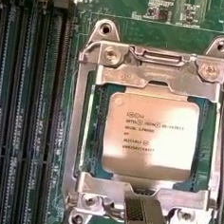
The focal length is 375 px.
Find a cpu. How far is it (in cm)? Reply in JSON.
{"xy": [149, 136], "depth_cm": 17.4}
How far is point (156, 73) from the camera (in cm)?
17.4
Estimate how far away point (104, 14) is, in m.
0.179
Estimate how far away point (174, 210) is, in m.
0.178
